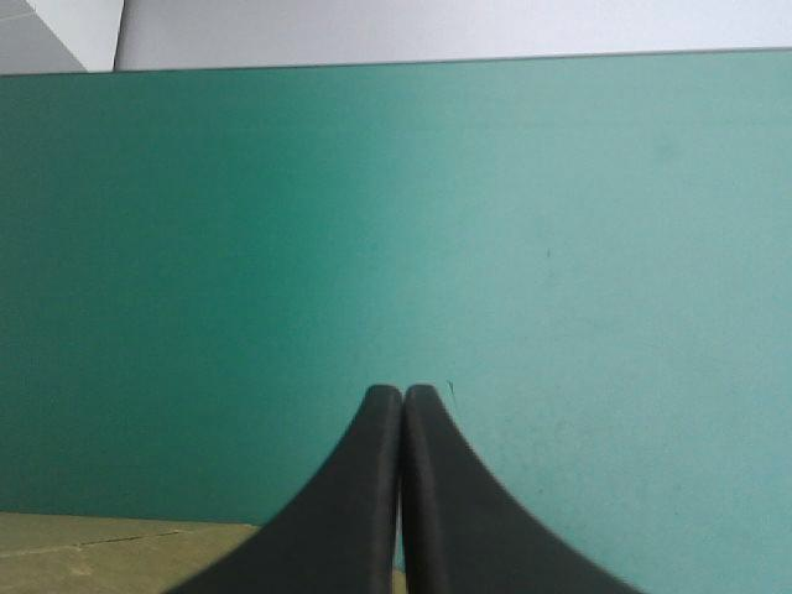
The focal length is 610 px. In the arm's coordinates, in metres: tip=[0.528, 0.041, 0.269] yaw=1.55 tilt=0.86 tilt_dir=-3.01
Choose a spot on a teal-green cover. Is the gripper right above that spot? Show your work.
Teal-green cover: pixel (548, 238)
Spot straight below the gripper: (461, 520)
Offset right in the image: about 0.053 m
Offset up in the image: about 0.144 m
Image right, in the arm's axes = (cos(yaw), sin(yaw)) = (cos(1.55), sin(1.55)) = (0.021, 1.000)
Image up, in the arm's axes = (-sin(yaw), cos(yaw)) = (-1.000, 0.021)
Move = offset right * image right + offset up * image up = 0.053 * (0.021, 1.000) + 0.144 * (-1.000, 0.021) = (-0.143, 0.056) m
Target = tip + move = (0.528, 0.041) + (-0.143, 0.056) = (0.385, 0.097) m
Distance to move = sqrt((-0.143)^2 + 0.056^2) = 0.154 m
Lined up (within 0.02 m)? 0.154 >= 0.02, so no
